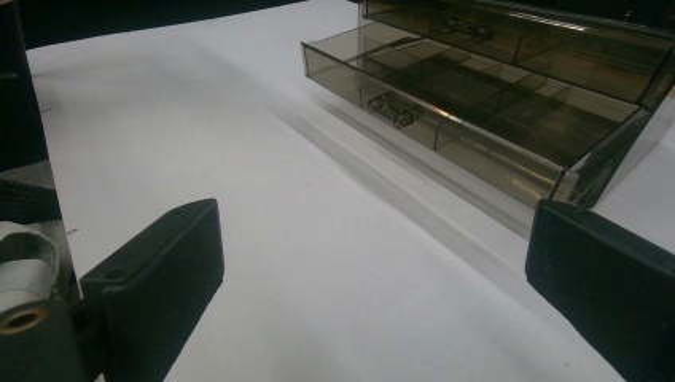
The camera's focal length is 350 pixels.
Operator: How far is the point at (403, 121) from where the picture was taken?
Options: 62.8 cm | 37.2 cm | 22.0 cm
Robot: 22.0 cm
Operator: how far is the point at (456, 338) from the point at (403, 121) in real life
Options: 26.6 cm | 6.2 cm | 12.8 cm | 55.5 cm
Robot: 12.8 cm
Operator: What's the depth to the point at (581, 285)?
Options: 7.5 cm | 3.9 cm | 2.0 cm
Robot: 7.5 cm
Operator: Estimate the camera's range to the point at (223, 53).
Options: 79.7 cm | 44.6 cm
Robot: 44.6 cm
